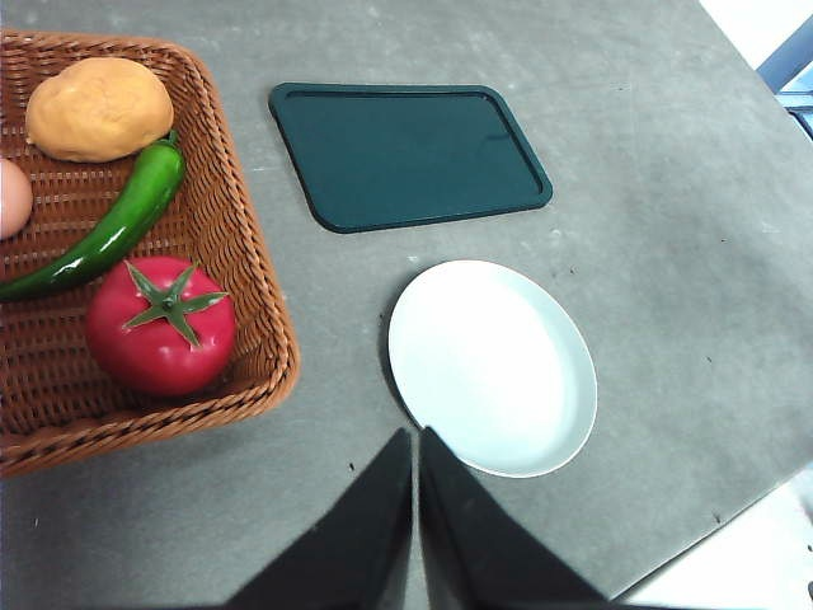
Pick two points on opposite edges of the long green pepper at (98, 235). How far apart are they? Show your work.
Real span ≈ 13.4 cm
Edges: (34, 296), (182, 158)
Span in pixels = sqrt((182 - 34)^2 + (296 - 158)^2) = 202 px
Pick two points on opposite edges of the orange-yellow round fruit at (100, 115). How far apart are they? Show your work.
Real span ≈ 6.8 cm
Edges: (100, 57), (100, 162)
Span in pixels = 162 - 57 = 105 px
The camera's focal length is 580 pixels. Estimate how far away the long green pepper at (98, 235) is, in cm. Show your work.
Distance = focal length * real span / span in pixels = 580 * 13.4 / 202 = 38.5 cm
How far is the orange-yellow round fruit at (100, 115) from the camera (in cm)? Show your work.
Distance = focal length * real span / span in pixels = 580 * 6.8 / 105 = 37.6 cm
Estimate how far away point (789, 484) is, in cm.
54.5
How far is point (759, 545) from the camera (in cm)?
49.5
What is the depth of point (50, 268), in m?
0.35
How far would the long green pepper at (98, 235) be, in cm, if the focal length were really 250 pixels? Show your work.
Distance = focal length * real span / span in pixels = 250 * 13.4 / 202 = 16.6 cm
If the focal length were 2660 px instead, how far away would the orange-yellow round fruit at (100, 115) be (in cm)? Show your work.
Distance = focal length * real span / span in pixels = 2660 * 6.8 / 105 = 172.3 cm
